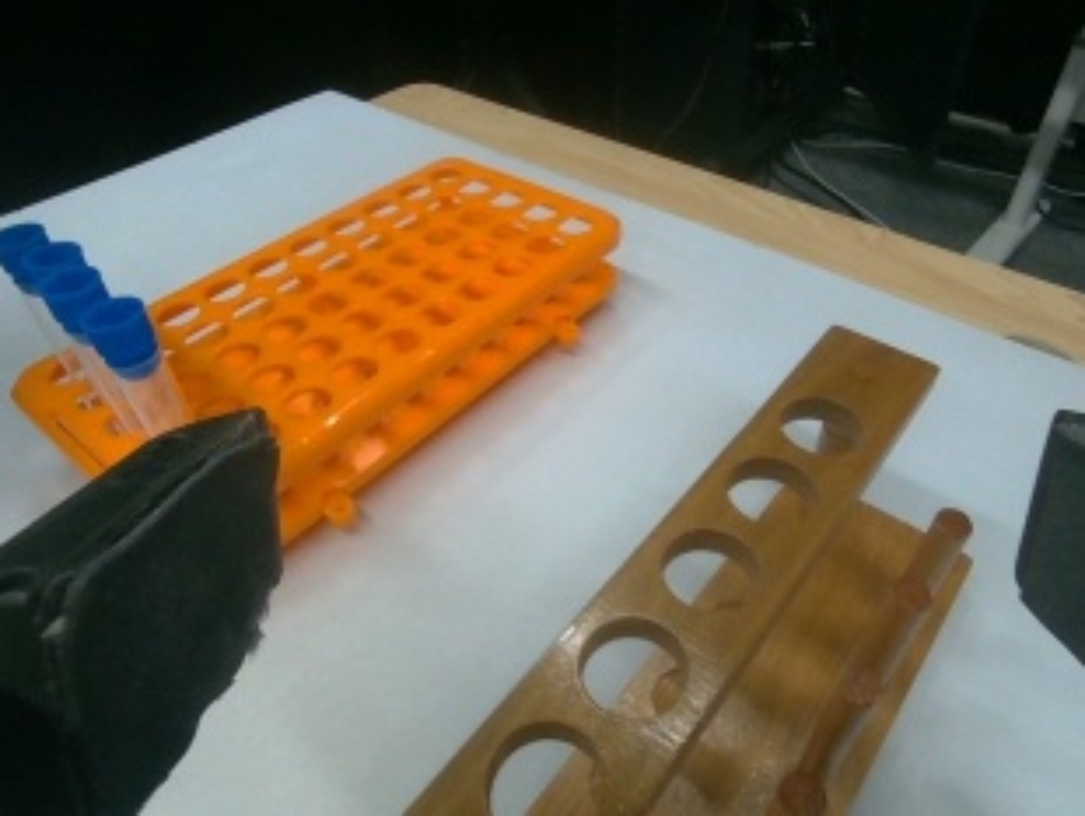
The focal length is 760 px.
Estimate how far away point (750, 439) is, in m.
0.21
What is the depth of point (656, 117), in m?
1.61
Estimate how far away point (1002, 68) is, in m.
1.90
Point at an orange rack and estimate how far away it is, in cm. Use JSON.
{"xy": [355, 327], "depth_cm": 31.9}
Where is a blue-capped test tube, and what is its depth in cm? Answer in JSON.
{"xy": [71, 288], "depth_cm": 21.8}
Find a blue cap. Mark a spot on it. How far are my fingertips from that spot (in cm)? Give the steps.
Where the fingertips would meet: pixel (629, 439), depth ≈ 11.2 cm
Blue cap: pixel (120, 327), depth ≈ 20.2 cm
Forward = object depth − fingertip depth = 20.2 − 11.2 = 9.0 cm
Right of the fingertips ≈ -12.9 cm
Down from the fingertips ≈ -2.4 cm
Total distance = √(forward² + right² + down²) = √(9.0² + (-12.9)² + (-2.4)²) = 15.9 cm
